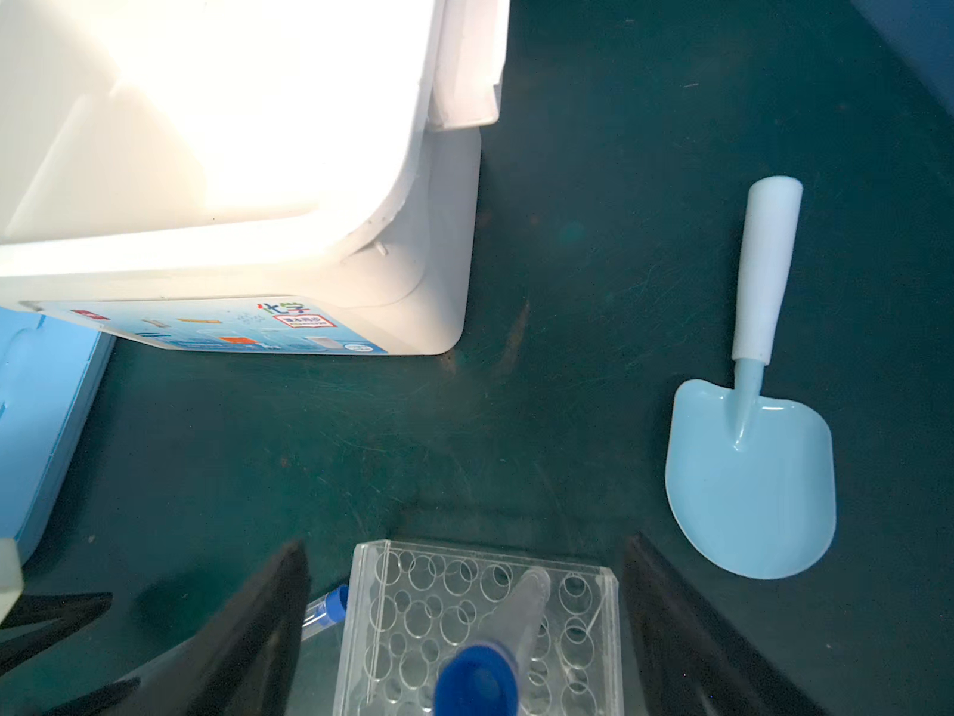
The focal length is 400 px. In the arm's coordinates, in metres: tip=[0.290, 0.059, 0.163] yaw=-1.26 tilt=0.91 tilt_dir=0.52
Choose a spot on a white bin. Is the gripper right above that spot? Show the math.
White bin: pixel (188, 175)
Going straight down, the gripper lands at: (523, 532)
Error right in the picture ≈ -0.284 m
Error up in the picture ≈ 0.282 m
Picture right, in the arm's axes = (cos(yaw), sin(yaw)) = (cos(-1.26), sin(-1.26)) = (0.306, -0.952)
Picture up, in the arm's axes = (-sin(yaw), cos(yaw)) = (0.952, 0.306)
Move = error right × picture right + error up × picture up = -0.284 × (0.306, -0.952) + 0.282 × (0.952, 0.306) = (0.182, 0.357) m
Goal = tip + move = (0.290, 0.059) + (0.182, 0.357) = (0.472, 0.416) m
Length of the move = √(0.182² + 0.357²) = 0.401 m
Lined up (within 0.02 m)? 0.401 ≥ 0.02, so no
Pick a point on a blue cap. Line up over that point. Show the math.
Blue cap: pixel (478, 679)
Going straight down, the gripper lands at: (523, 532)
Error right in the picture ≈ 0.007 m, ignoring height (the point only appears left of the landing spot because of the viewpoint)
Error up in the picture ≈ -0.020 m
Picture right, in the arm's axes = (cos(yaw), sin(yaw)) = (cos(-1.26), sin(-1.26)) = (0.306, -0.952)
Picture up, in the arm's axes = (-sin(yaw), cos(yaw)) = (0.952, 0.306)
Move = error right × picture right + error up × picture up = 0.007 × (0.306, -0.952) + (-0.020) × (0.952, 0.306) = (-0.017, -0.013) m
Goal = tip + move = (0.290, 0.059) + (-0.017, -0.013) = (0.273, 0.046) m
Length of the move = √((-0.017)² + (-0.013)²) = 0.021 m
Lined up before moving (within 0.02 m)? 0.021 ≥ 0.02, so no
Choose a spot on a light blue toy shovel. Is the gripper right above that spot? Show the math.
Light blue toy shovel: pixel (748, 448)
Going straight down, the gripper lands at: (523, 532)
Error right in the picture ≈ 0.123 m
Error up in the picture ≈ 0.037 m
Picture right, in the arm's axes = (cos(yaw), sin(yaw)) = (cos(-1.26), sin(-1.26)) = (0.306, -0.952)
Picture up, in the arm's axes = (-sin(yaw), cos(yaw)) = (0.952, 0.306)
Move = error right × picture right + error up × picture up = 0.123 × (0.306, -0.952) + 0.037 × (0.952, 0.306) = (0.073, -0.106) m
Goal = tip + move = (0.290, 0.059) + (0.073, -0.106) = (0.363, -0.047) m
Length of the move = √(0.073² + (-0.106)²) = 0.129 m
Lined up (within 0.02 m)? 0.129 ≥ 0.02, so no
